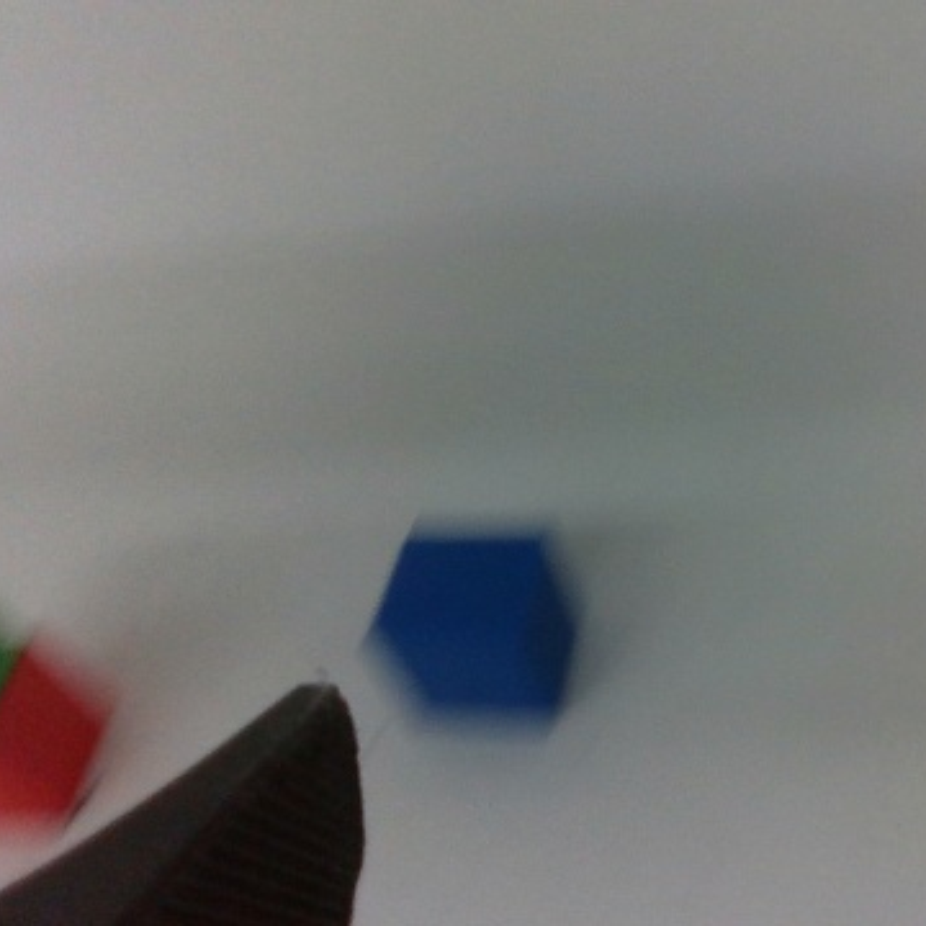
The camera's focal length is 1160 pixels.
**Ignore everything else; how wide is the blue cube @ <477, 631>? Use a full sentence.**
To grasp the blue cube @ <477, 631>, the gripper must open about 6.8 cm.

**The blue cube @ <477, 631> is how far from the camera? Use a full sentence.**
The camera sees the blue cube @ <477, 631> at a depth of 36.0 cm.

